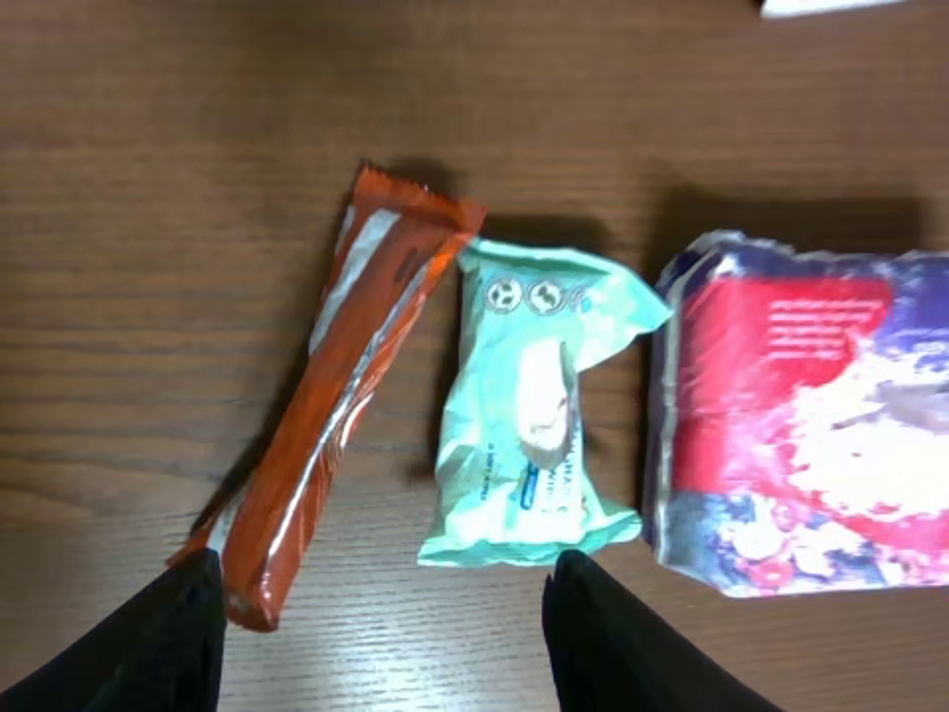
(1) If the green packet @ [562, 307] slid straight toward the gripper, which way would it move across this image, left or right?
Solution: Left
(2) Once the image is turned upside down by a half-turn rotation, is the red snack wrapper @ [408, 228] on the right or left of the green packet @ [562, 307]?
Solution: Right
